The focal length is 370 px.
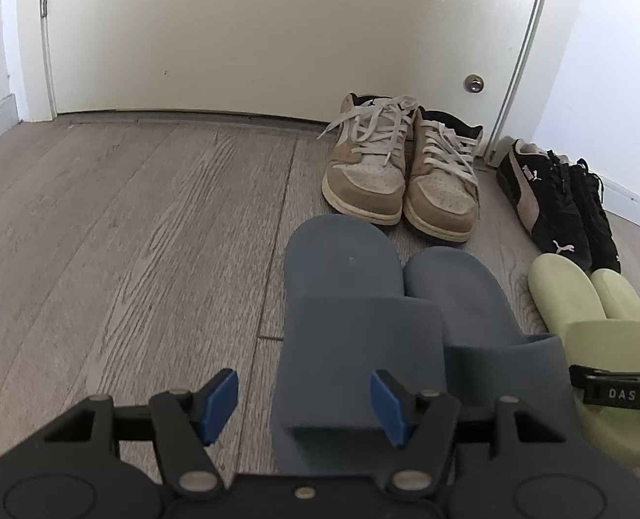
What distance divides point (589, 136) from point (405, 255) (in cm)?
49.9

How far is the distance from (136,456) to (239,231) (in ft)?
0.74

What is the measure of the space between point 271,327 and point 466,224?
232 millimetres

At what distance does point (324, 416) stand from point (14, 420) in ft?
0.69

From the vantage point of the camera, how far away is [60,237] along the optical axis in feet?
0.98

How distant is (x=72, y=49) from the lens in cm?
42.8

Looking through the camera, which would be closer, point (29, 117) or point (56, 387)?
point (56, 387)

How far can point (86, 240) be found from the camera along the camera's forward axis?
30.1 cm

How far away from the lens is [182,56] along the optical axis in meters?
0.47

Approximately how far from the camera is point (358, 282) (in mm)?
277

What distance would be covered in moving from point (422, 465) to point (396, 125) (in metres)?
0.39

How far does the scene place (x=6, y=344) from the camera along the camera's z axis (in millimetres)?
202

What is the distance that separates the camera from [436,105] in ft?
1.69

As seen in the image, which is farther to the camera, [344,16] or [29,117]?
[29,117]

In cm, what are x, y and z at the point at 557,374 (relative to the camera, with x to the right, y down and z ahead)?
(15.6, 7.1, 19.3)

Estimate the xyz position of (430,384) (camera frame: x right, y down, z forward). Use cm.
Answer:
(6.2, 6.9, 19.0)

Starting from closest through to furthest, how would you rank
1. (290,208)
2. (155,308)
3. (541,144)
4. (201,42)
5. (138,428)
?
(138,428) < (155,308) < (290,208) < (201,42) < (541,144)

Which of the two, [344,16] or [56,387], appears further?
[344,16]

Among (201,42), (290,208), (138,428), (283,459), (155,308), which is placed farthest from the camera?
(201,42)

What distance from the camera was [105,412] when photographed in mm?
74

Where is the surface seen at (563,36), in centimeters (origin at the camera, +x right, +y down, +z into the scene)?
(38.2, -35.7, 39.4)

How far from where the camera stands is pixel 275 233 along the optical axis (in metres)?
0.35

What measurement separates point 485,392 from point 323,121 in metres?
0.47
